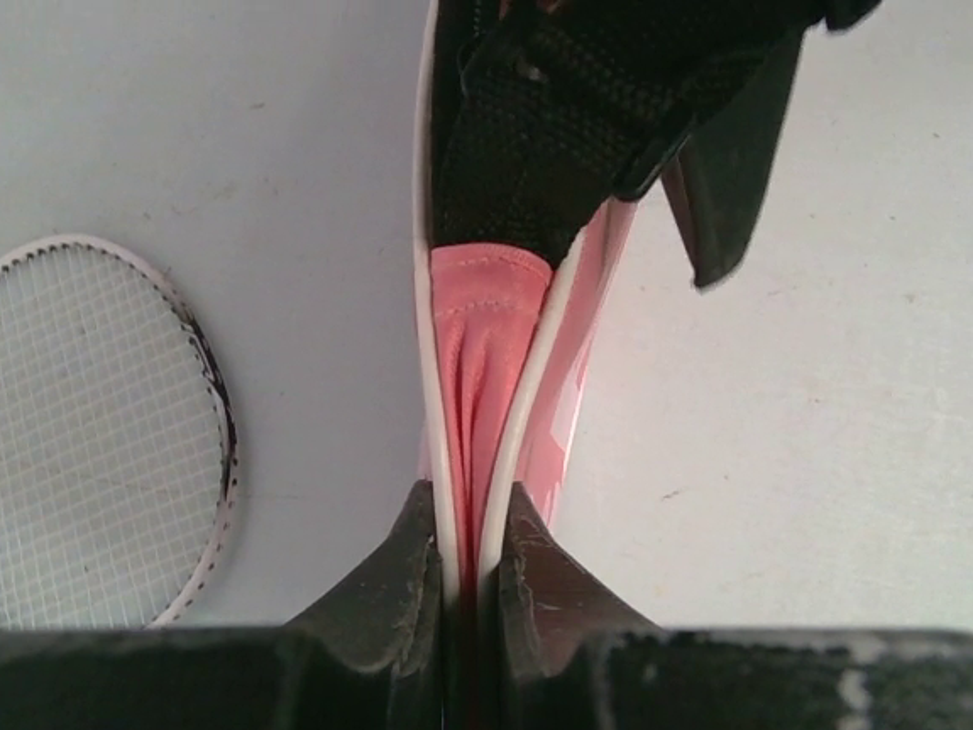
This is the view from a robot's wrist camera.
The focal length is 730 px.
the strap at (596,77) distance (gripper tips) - 3.3 in
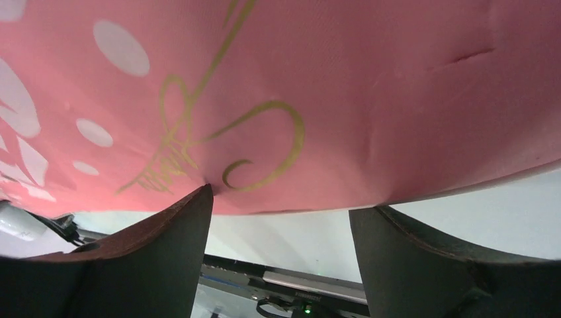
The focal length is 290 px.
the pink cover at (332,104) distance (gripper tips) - 2.6 in
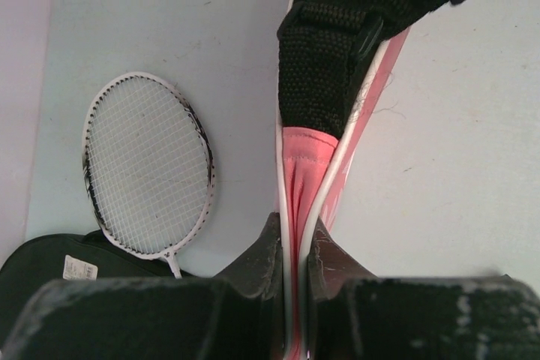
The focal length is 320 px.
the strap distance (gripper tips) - 3.4 in
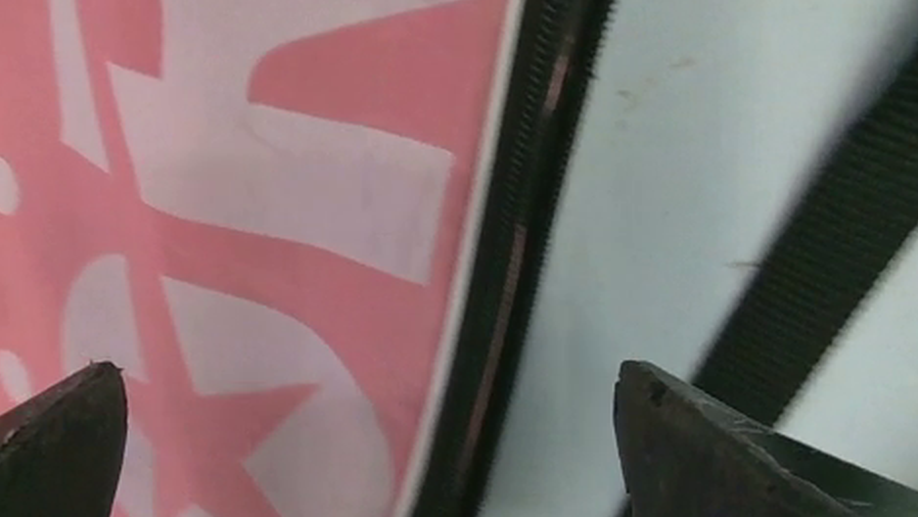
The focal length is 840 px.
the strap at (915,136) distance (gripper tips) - 3.9 in
